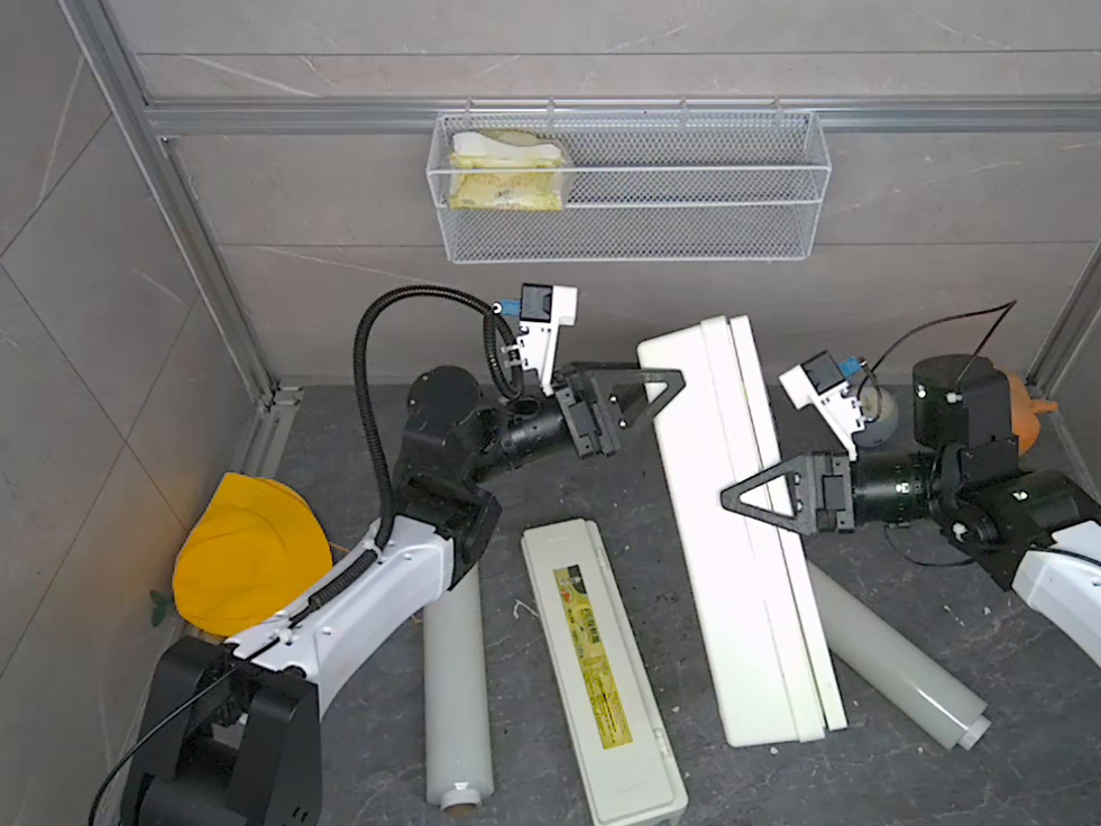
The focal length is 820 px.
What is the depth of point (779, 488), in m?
0.644
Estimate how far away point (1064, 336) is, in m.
1.173
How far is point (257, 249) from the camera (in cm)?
108.8
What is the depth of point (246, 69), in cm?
91.0
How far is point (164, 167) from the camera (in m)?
0.966
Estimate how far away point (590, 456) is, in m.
0.659
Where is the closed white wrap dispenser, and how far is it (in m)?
(629, 770), 0.792 m
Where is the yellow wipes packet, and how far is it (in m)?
(491, 172), 0.886 m
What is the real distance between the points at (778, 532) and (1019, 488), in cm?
17.3
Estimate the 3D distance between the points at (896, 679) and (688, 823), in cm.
27.6
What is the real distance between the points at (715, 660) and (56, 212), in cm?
75.7
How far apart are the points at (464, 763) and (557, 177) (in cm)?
62.2
